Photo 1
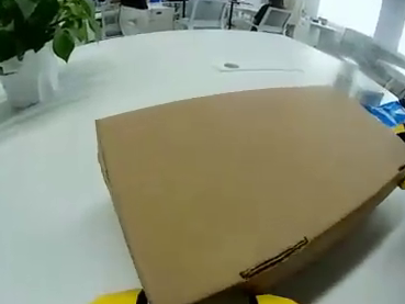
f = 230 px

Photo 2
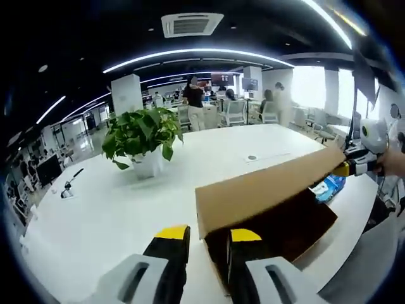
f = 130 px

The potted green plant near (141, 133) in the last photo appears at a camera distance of 408 mm.
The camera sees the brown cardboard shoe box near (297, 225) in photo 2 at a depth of 280 mm.
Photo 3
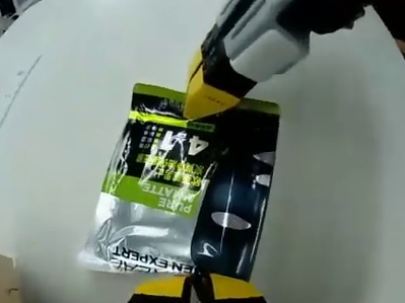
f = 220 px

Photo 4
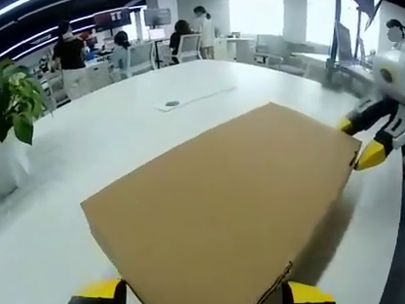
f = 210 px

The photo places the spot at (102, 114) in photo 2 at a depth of 3980 mm.
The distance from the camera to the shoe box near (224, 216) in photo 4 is 131 mm.
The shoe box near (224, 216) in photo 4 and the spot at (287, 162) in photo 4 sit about 96 mm from each other.
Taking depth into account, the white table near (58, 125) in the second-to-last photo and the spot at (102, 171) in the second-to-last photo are 88 mm apart.
